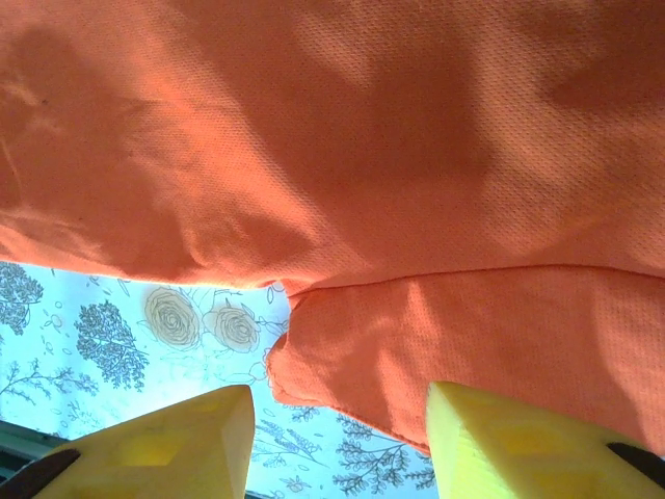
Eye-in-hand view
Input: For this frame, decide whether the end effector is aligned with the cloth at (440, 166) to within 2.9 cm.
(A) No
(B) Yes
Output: (A)
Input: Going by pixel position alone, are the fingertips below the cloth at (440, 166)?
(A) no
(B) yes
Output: (B)
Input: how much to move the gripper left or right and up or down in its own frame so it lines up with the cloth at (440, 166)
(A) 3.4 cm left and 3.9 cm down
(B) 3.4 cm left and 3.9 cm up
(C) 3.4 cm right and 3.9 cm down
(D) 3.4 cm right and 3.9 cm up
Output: (D)
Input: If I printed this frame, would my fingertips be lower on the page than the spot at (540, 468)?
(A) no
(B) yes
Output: (A)
